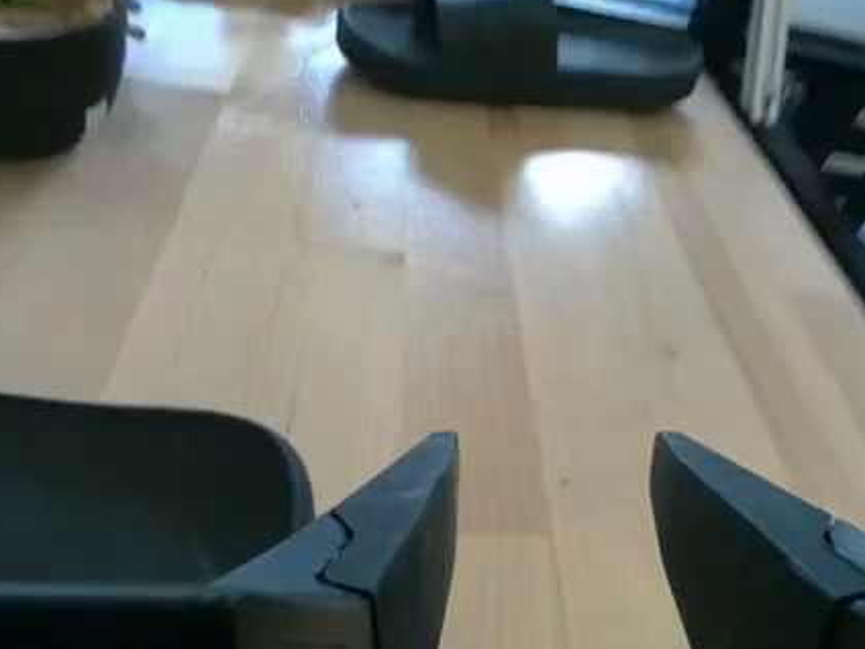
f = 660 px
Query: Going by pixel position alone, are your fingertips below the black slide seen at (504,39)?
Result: yes
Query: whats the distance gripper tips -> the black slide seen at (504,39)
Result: 31.9 centimeters
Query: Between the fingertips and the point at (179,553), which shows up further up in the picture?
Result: the fingertips
